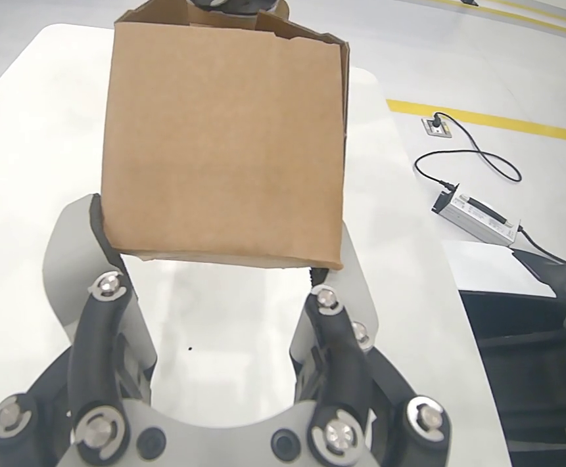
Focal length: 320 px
The straight-line distance between the power adapter at (476, 211) and the carton at (223, 139) is 134.3 cm.
The straight-line distance between the spot at pixel (477, 137) and the spot at pixel (442, 402) is 166.9 cm.
The straight-line distance between the spot at pixel (449, 37) and the spot at pixel (356, 44) is 75.2 cm.
The straight-line distance between the spot at pixel (38, 110) and the spot at pixel (223, 322) is 36.6 cm.
